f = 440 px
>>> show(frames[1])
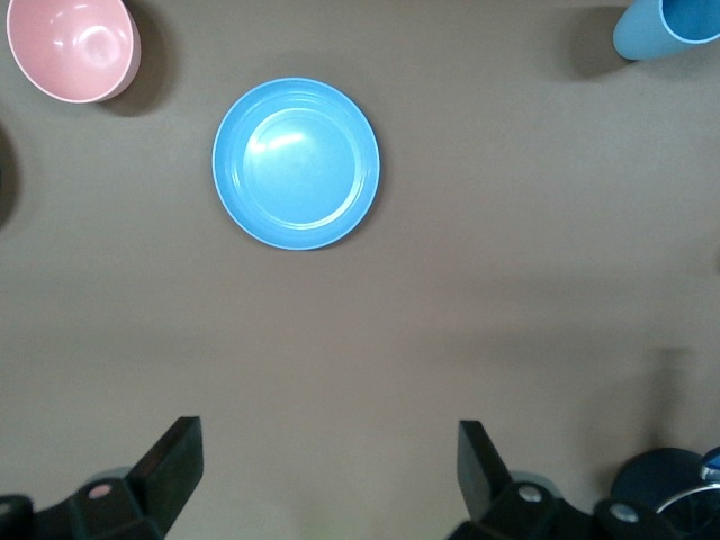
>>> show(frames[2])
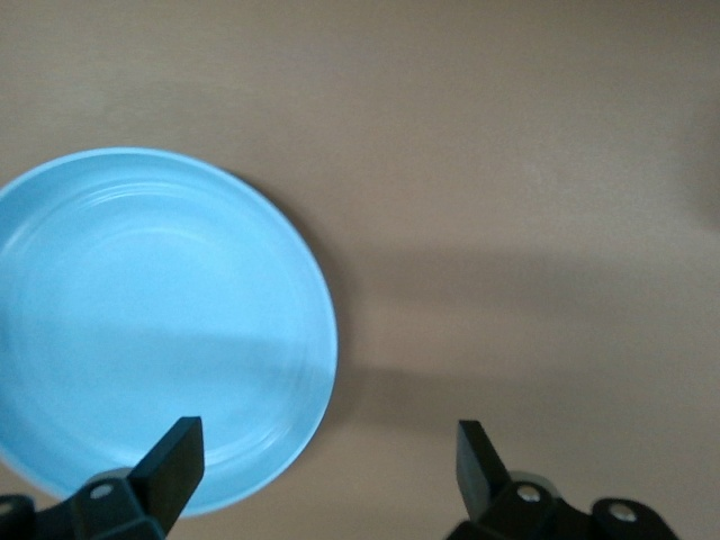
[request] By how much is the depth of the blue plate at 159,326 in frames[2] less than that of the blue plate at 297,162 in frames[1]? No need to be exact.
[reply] 293 mm
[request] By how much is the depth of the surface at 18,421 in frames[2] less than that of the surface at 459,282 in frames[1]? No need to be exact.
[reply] 325 mm
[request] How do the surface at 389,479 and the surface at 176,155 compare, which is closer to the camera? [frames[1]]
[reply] the surface at 176,155
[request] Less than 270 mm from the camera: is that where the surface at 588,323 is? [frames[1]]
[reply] no
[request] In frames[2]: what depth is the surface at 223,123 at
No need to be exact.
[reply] 224 mm
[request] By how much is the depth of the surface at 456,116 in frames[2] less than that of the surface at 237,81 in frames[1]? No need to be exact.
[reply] 290 mm
